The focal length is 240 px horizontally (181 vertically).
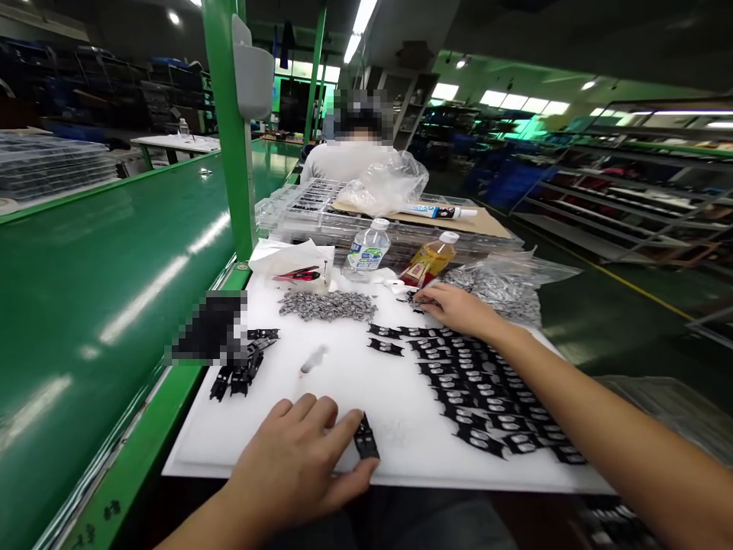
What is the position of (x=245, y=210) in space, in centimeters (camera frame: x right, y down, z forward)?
(-23.3, -16.5, 42.8)

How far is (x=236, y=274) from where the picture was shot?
1.579 feet

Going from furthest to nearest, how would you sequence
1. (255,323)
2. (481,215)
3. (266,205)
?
1. (481,215)
2. (266,205)
3. (255,323)

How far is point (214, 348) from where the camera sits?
0.317 metres

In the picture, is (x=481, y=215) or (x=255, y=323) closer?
(x=255, y=323)

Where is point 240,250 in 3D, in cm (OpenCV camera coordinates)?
(-26.6, -7.0, 47.1)

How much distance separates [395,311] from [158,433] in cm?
41.6

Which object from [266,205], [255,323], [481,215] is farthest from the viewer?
[481,215]

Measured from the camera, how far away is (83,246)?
0.761 metres

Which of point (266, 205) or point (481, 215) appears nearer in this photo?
point (266, 205)

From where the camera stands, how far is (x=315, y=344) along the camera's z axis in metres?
0.371

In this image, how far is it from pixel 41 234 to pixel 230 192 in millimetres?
840

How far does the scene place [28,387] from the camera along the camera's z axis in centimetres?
108.1

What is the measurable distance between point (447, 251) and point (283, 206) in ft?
1.275

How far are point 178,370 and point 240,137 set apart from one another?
1.509 feet

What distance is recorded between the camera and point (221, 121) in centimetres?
31.0

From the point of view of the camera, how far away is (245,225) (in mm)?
445

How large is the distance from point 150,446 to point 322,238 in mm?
531

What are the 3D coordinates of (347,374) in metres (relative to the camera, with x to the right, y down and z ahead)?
(-0.030, 0.190, 0.349)

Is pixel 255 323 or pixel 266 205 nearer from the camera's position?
pixel 255 323

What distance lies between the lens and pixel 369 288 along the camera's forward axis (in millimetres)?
538

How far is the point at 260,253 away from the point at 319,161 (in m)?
0.850

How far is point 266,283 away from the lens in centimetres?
45.9
